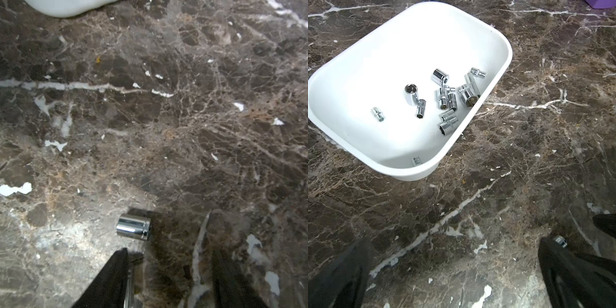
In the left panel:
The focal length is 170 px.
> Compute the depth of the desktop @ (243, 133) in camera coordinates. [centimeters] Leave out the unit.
12.5
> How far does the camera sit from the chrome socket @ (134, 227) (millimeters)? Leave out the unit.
110
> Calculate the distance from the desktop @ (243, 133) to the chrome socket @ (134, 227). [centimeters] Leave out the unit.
9.7
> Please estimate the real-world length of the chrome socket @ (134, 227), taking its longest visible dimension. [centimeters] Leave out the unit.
2.2
